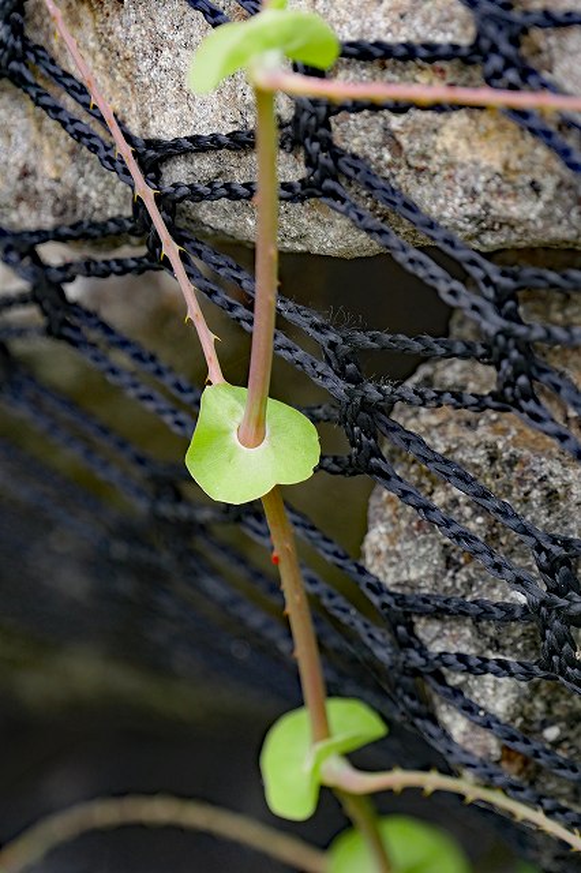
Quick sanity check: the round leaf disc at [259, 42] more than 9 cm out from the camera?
yep
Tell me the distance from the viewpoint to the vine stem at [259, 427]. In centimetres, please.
24.0 cm
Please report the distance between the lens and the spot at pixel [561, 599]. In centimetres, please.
25.1 cm
